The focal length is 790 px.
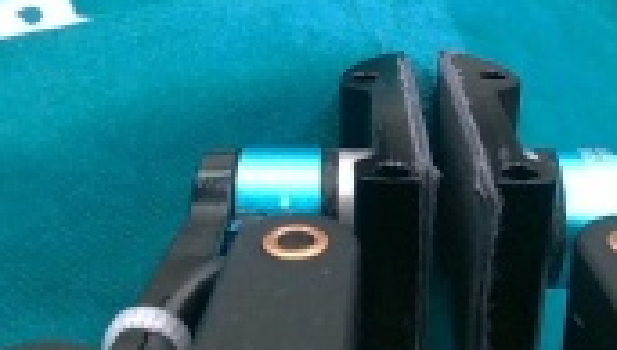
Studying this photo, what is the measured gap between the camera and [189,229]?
86 millimetres

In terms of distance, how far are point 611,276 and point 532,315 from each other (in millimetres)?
21

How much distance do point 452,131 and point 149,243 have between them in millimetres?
58

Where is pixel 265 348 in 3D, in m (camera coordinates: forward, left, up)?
(0.062, 0.003, -0.013)

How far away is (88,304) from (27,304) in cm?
1.0

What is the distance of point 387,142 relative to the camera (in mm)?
93

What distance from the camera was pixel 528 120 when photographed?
0.181m

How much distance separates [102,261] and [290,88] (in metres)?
0.043

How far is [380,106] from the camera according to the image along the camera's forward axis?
0.331 feet

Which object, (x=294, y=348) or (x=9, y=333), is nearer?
(x=294, y=348)

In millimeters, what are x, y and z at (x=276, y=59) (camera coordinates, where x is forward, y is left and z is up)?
(139, 6, 21)

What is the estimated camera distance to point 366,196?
0.283ft

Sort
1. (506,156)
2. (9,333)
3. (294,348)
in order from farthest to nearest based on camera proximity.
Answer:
(9,333) > (506,156) > (294,348)

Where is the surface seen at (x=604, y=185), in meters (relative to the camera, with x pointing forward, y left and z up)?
(0.089, -0.034, -0.001)

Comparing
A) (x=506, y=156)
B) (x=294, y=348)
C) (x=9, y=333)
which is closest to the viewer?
(x=294, y=348)

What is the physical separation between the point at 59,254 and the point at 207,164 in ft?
0.168

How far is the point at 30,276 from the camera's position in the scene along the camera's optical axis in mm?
135

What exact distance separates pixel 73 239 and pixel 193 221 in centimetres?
5.5

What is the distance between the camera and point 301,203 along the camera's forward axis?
0.302 feet

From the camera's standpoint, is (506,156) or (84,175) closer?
(506,156)

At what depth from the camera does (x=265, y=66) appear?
0.138 m

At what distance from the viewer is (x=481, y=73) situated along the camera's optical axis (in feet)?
0.366
